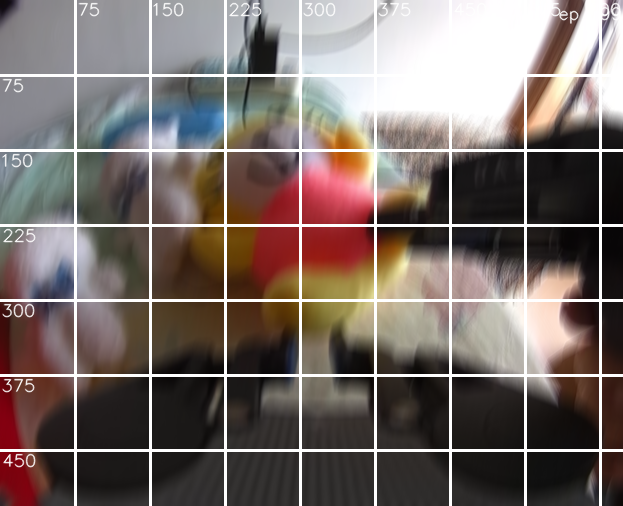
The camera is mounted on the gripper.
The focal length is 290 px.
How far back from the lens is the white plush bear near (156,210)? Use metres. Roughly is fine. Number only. 0.16
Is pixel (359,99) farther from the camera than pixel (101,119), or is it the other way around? pixel (359,99)
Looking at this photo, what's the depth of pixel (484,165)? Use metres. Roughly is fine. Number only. 0.08
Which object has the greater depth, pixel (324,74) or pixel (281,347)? pixel (324,74)
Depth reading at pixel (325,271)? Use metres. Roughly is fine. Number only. 0.15
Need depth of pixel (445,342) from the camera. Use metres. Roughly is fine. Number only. 0.20
